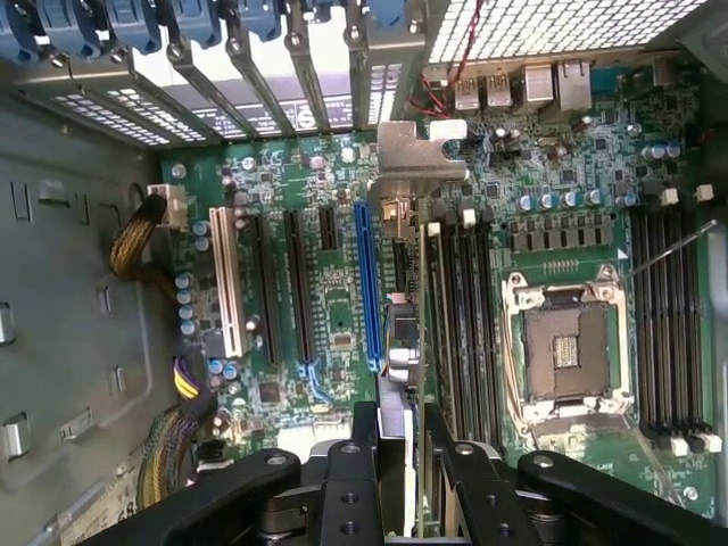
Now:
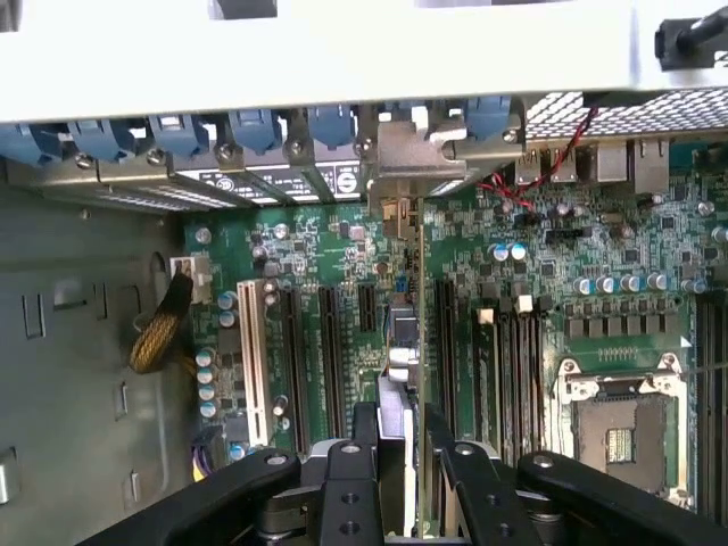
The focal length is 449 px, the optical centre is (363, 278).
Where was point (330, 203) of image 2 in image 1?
[292, 137]
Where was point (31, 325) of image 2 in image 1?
[19, 209]
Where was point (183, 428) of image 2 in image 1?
[165, 342]
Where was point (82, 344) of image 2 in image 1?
[66, 240]
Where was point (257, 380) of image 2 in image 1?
[230, 297]
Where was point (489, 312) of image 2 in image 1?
[436, 225]
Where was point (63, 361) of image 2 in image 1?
[49, 248]
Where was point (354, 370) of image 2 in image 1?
[320, 289]
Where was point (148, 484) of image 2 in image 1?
[133, 384]
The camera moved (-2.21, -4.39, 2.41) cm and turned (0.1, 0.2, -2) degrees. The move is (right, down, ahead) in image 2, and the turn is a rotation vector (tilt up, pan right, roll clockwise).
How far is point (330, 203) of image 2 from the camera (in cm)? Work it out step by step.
In image 1: (292, 137)
Lens distortion: small
Corrected for the turn = (292, 137) rotated by (-0.1, -0.2, 2) degrees = (295, 135)
Parallax in y = 135 - 203 = -68 px
Pixels from centre = 135 - 278 = -143 px
Depth = (focal length * move down - pixels from centre * move ahead) / parallax = (449 * (-4.39) - (-143) * 2.41) / (-68) = (-1971.11 - (-344.63)) / (-68) = -1626.48 / (-68) = 23.9 cm
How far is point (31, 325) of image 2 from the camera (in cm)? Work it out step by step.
In image 1: (19, 209)
Lens distortion: small
Corrected for the turn = (19, 209) rotated by (-0.1, -0.2, 2) degrees = (19, 198)
Parallax in y = 198 - 325 = -127 px
Pixels from centre = 198 - 278 = -80 px
Depth = (focal length * move down - pixels from centre * move ahead) / parallax = (449 * (-4.39) - (-80) * 2.41) / (-127) = (-1971.11 - (-192.8)) / (-127) = -1778.31 / (-127) = 14.0 cm
